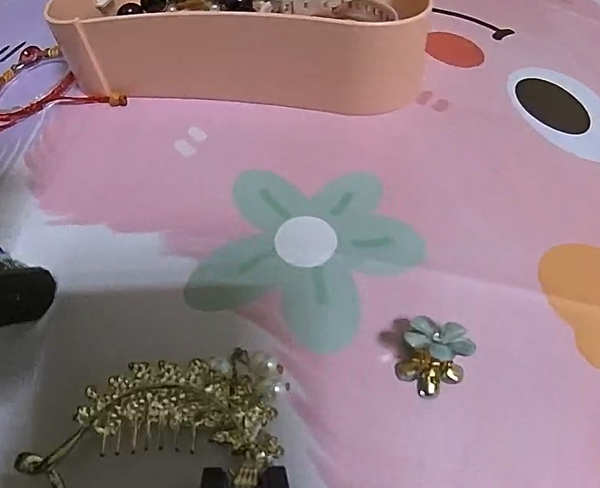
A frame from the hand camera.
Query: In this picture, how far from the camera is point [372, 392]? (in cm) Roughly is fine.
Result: 13cm or so.
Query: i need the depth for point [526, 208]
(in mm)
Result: Somewhere near 171mm.
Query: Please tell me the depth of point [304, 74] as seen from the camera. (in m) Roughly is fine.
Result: It's about 0.19m away.
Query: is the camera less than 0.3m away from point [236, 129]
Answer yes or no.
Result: yes
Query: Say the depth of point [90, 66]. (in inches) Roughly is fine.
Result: Depth: 8in.
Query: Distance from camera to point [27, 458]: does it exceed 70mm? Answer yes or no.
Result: yes
